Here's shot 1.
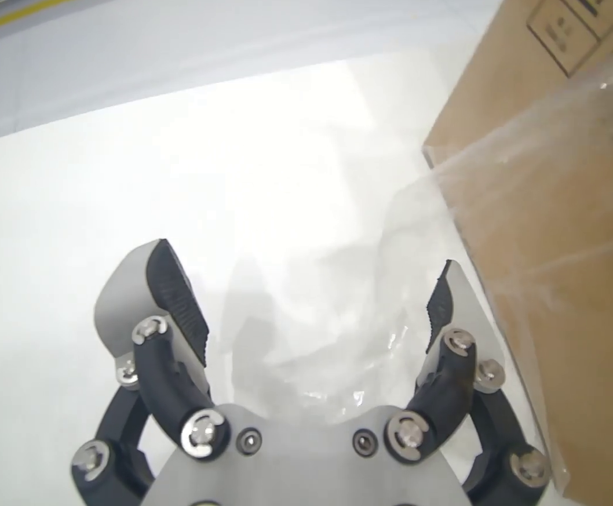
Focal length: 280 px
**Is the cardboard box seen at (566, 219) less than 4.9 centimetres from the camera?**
No

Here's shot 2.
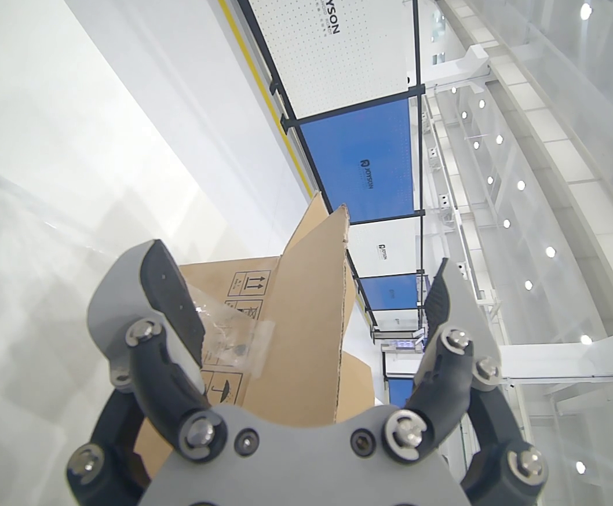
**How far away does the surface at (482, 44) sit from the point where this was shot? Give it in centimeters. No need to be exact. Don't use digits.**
Eight hundred twenty-eight centimetres

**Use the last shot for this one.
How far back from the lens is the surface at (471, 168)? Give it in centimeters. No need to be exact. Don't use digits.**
Nine hundred five centimetres

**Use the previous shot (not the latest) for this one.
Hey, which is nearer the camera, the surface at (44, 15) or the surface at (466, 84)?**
The surface at (466, 84)

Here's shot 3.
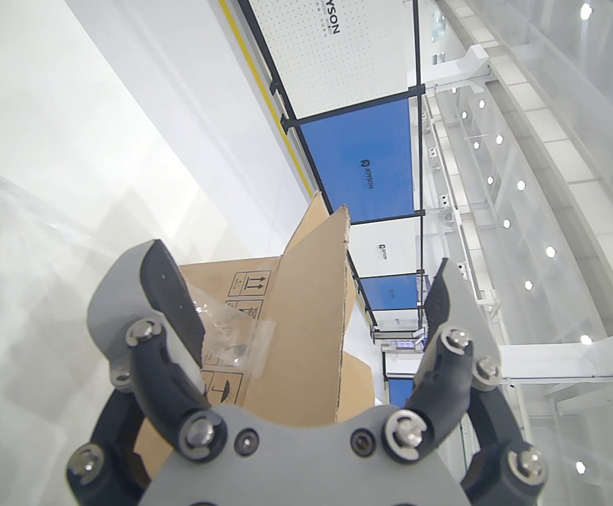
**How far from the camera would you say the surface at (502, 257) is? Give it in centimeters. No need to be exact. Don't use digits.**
Eight hundred twenty-three centimetres

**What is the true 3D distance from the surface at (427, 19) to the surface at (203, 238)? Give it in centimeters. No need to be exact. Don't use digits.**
One thousand two hundred three centimetres

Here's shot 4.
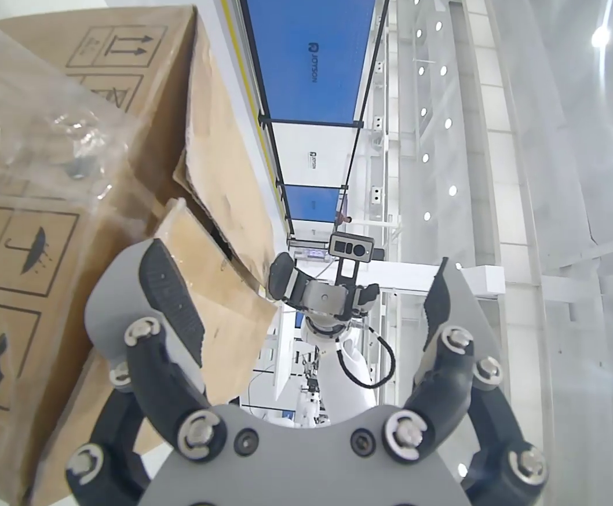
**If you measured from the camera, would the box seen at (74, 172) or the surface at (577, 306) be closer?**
The box seen at (74, 172)

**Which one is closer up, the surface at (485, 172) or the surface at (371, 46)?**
The surface at (371, 46)

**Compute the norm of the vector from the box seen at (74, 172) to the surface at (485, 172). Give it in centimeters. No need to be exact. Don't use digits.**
Nine hundred forty-one centimetres

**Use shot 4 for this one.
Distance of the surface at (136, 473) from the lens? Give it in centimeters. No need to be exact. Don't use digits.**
Seven centimetres

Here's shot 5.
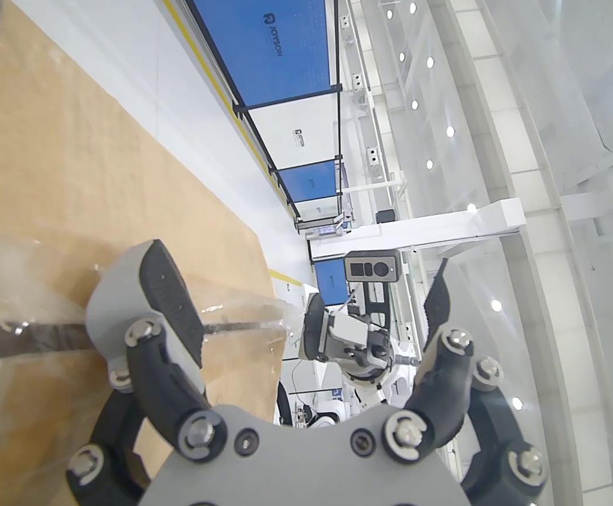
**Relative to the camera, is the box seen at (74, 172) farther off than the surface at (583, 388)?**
No

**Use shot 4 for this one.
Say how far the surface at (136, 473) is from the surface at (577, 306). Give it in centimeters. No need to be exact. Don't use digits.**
Eight hundred twenty-five centimetres

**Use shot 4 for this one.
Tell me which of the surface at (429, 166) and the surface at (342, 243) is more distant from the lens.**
The surface at (429, 166)

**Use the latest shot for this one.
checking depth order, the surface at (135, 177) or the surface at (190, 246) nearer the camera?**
The surface at (135, 177)

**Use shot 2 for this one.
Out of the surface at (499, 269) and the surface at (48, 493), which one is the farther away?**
The surface at (499, 269)

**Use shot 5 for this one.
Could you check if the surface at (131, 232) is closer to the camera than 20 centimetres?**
Yes

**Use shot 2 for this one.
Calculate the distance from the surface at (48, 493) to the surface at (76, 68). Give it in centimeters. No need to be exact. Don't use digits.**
Forty centimetres

